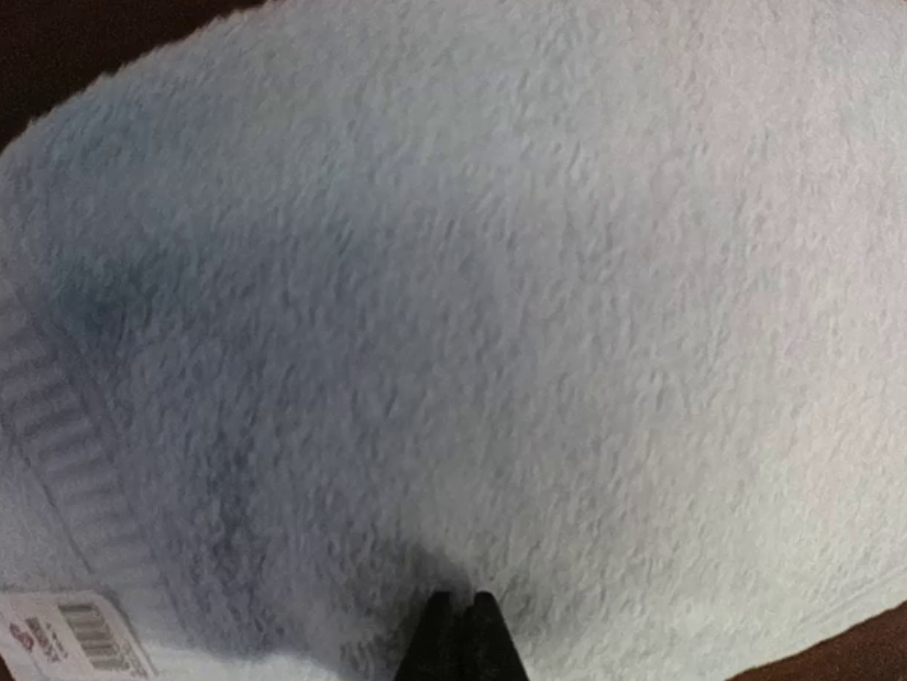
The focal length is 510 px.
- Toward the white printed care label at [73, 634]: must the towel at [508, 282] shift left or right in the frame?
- left
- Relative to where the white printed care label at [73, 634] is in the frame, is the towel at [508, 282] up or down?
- up
